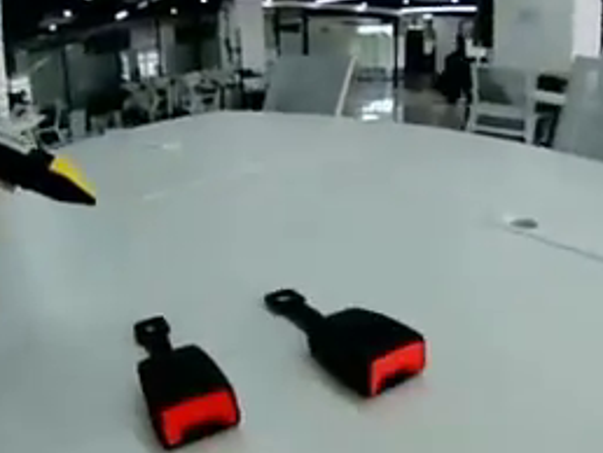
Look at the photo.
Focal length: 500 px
Give the 3D distance separating the point at 267,258 and the point at 176,138.
A: 206.5 centimetres
B: 44.5 centimetres
C: 20.6 centimetres
D: 95.8 centimetres
D
I need to know if the point at 122,353 is closer than 20 centimetres to the camera.
A: No
B: Yes
A
Depth check: is the point at 162,388 in front of the point at 176,138 from the camera's point of view?
A: Yes
B: No
A
